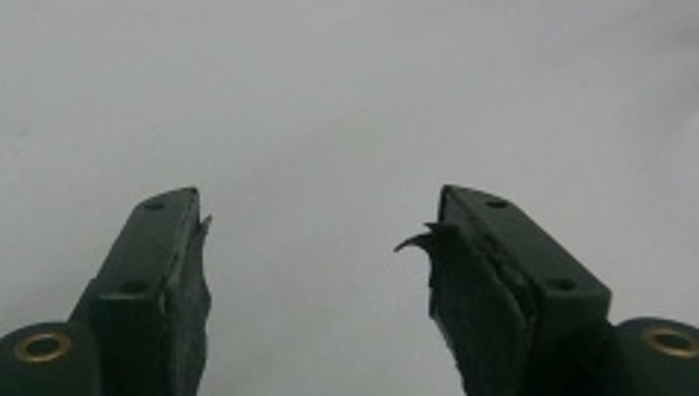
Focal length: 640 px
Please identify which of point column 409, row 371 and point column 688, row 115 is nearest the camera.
Point column 409, row 371.
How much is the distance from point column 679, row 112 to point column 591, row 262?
Close to 8.0 centimeters.
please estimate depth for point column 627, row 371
It's roughly 7.2 centimeters from the lens.
